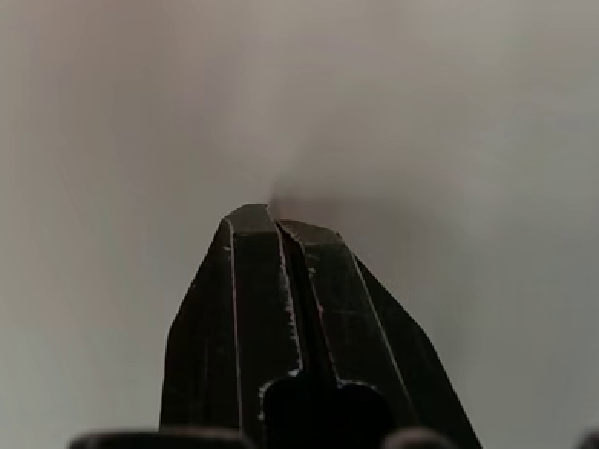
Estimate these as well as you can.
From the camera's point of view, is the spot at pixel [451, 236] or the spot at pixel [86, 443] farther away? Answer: spot at pixel [451, 236]
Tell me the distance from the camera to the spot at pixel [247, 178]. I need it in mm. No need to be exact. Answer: 107
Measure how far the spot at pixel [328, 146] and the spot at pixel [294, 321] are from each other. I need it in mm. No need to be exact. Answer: 44
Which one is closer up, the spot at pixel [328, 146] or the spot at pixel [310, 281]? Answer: spot at pixel [310, 281]
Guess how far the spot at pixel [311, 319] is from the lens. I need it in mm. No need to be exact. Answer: 69
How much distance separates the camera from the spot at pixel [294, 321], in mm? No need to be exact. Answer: 67
